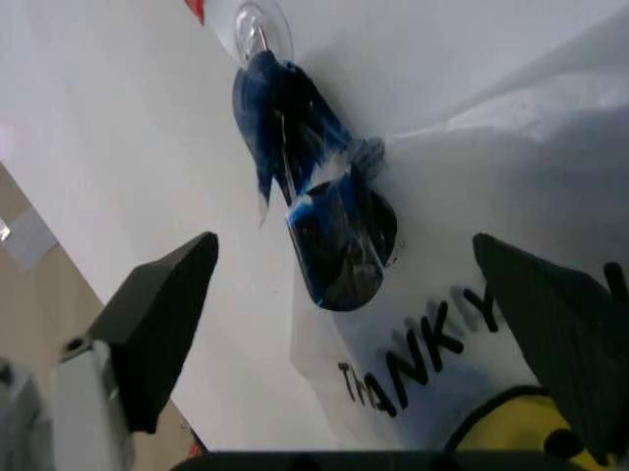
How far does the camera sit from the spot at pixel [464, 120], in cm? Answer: Close to 13.2 centimetres.
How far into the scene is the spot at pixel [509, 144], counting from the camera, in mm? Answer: Maybe 122 millimetres.
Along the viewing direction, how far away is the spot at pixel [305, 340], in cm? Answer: It's roughly 26.5 centimetres from the lens.
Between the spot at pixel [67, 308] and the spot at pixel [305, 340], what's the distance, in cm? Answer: Best guess: 198.1 centimetres.
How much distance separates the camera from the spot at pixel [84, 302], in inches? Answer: Roughly 69.8 inches from the viewpoint.
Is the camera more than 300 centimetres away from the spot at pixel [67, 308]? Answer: No.
